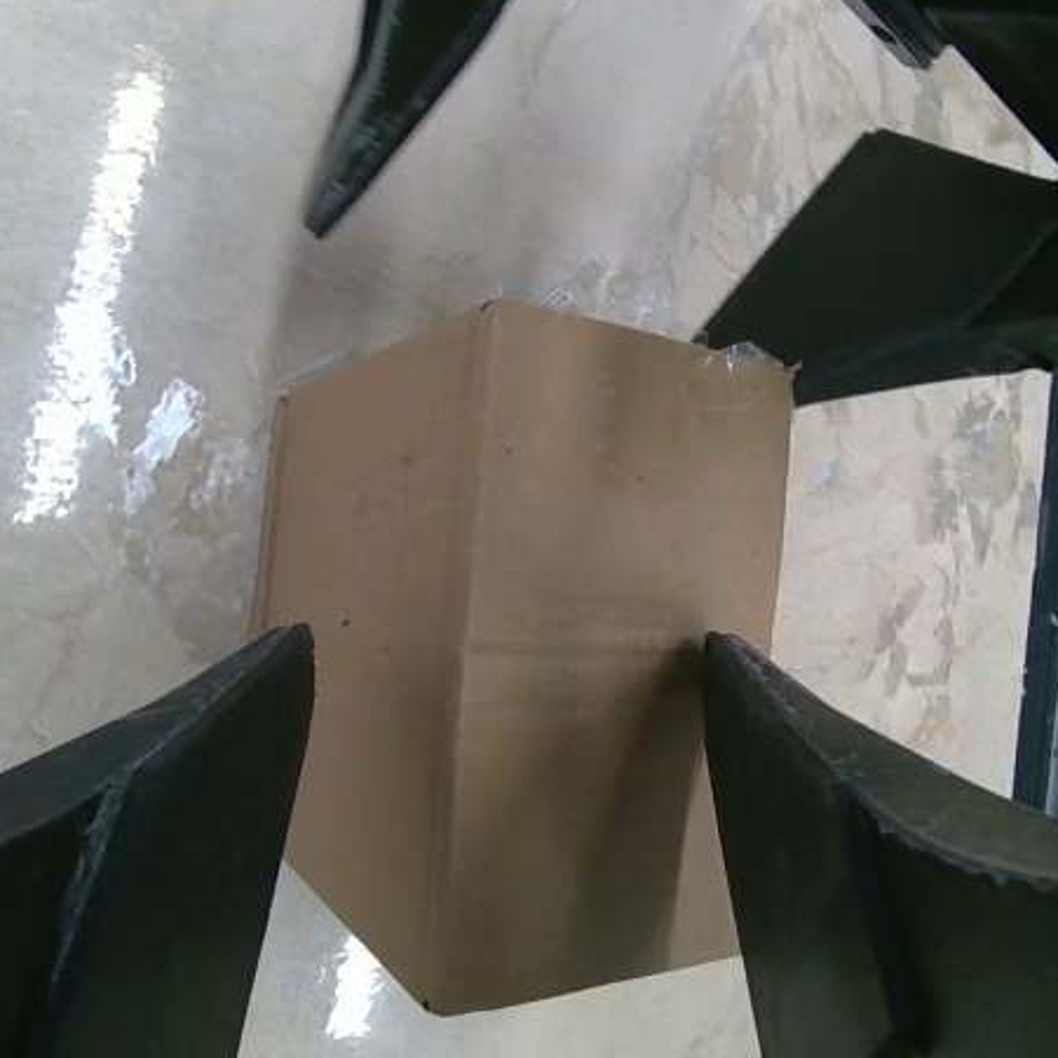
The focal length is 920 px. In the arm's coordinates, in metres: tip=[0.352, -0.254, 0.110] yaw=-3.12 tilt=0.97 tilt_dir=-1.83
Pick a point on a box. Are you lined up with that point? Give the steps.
Box: pixel (526, 500)
Going straight down, the gripper lands at: (504, 653)
Error right in the picture ≈ -0.002 m
Error up in the picture ≈ 0.024 m
Picture right, in the arm's axes = (cos(yaw), sin(yaw)) = (cos(-3.12), sin(-3.12)) = (-1.000, -0.022)
Picture up, in the arm's axes = (-sin(yaw), cos(yaw)) = (0.022, -1.000)
Move = error right · picture right + error up · picture up = -0.002 · (-1.000, -0.022) + 0.024 · (0.022, -1.000) = (0.003, -0.024) m
Goal = tip + move = (0.352, -0.254) + (0.003, -0.024) = (0.355, -0.278) m
Distance to move = √(0.003² + (-0.024)²) = 0.024 m
Lined up (within 0.02 m)? 0.024 ≥ 0.02, so no
